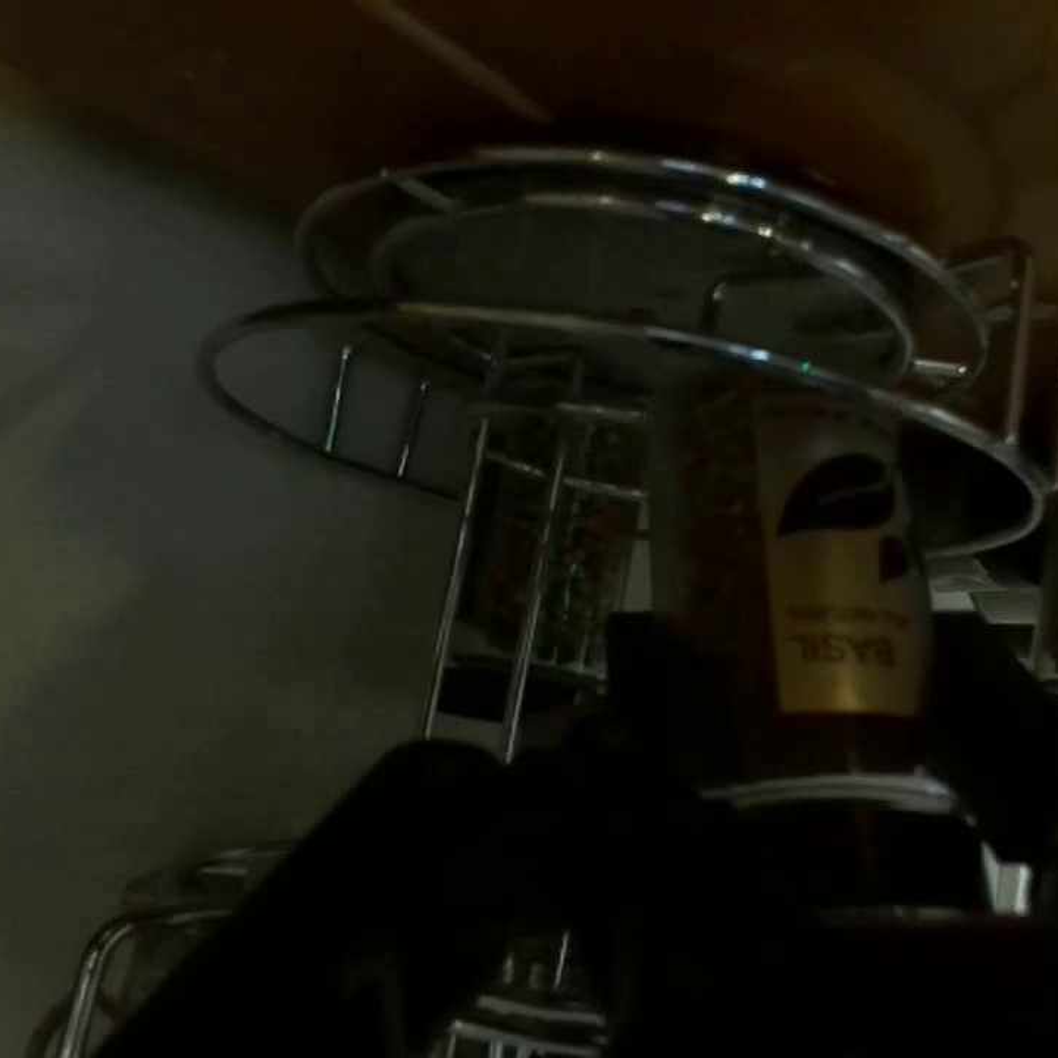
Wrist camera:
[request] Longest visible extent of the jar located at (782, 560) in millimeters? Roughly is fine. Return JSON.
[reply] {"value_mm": 57}
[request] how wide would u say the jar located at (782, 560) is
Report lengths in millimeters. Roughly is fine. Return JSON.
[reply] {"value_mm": 39}
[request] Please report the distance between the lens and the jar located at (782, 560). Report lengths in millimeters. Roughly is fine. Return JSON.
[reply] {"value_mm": 150}
